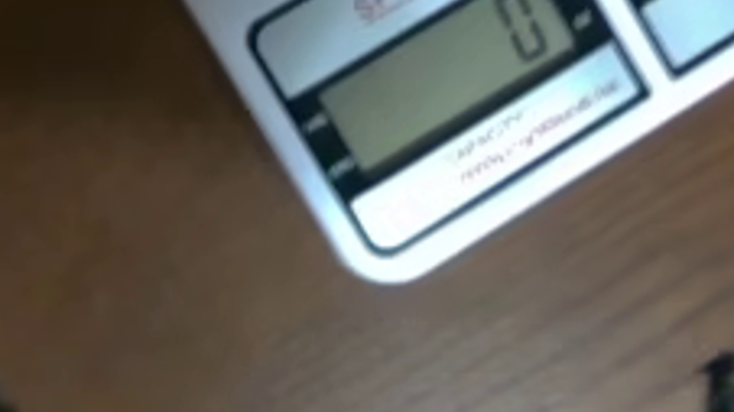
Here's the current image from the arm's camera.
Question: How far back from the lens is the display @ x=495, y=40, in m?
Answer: about 0.217 m

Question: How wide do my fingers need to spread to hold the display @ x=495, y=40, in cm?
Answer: about 1.8 cm

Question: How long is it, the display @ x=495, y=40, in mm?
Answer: about 51 mm

